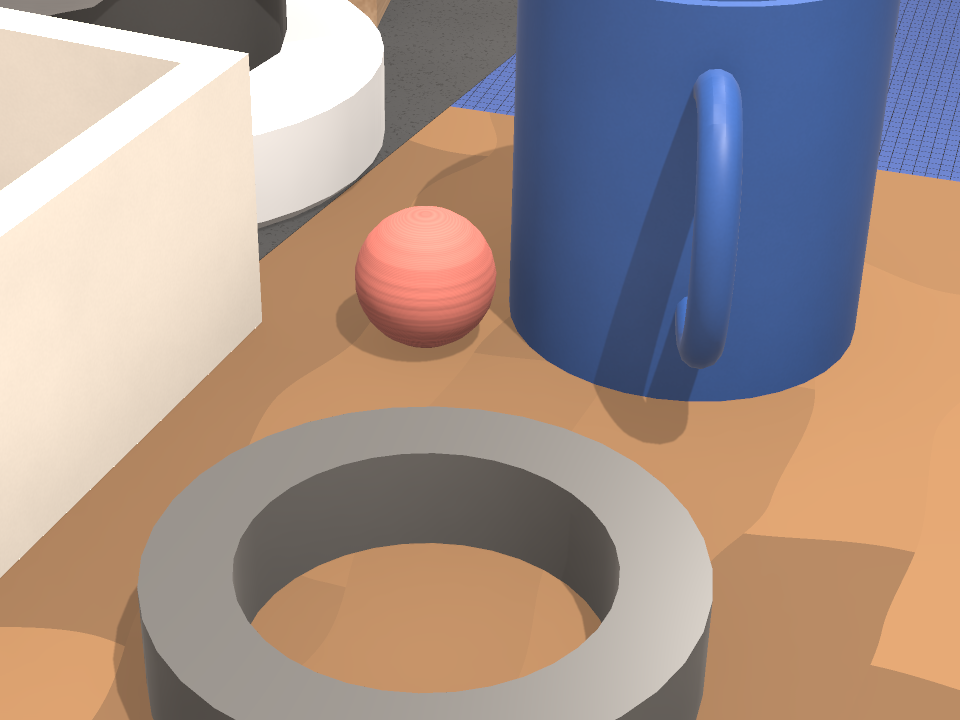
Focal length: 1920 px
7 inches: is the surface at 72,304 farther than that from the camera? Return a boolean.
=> true
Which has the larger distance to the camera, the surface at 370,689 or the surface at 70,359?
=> the surface at 70,359
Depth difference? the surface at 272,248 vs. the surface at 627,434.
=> 3.0 inches
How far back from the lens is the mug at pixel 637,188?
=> 17.5 inches
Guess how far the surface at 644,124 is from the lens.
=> 17.2 inches
